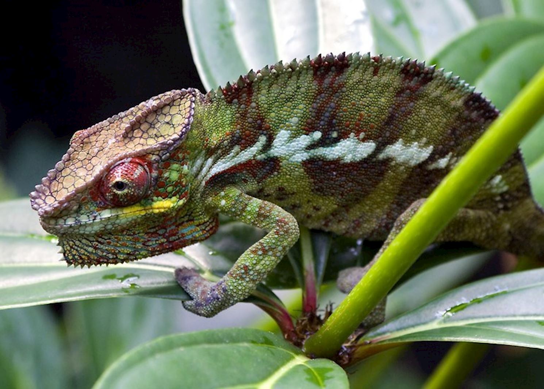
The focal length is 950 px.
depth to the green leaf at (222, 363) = 0.275 metres
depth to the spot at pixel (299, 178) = 0.379 metres
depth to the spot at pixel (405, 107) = 0.368 metres
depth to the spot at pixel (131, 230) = 0.348 metres
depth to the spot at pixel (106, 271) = 0.350 metres
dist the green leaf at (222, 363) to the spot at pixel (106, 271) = 0.090 metres
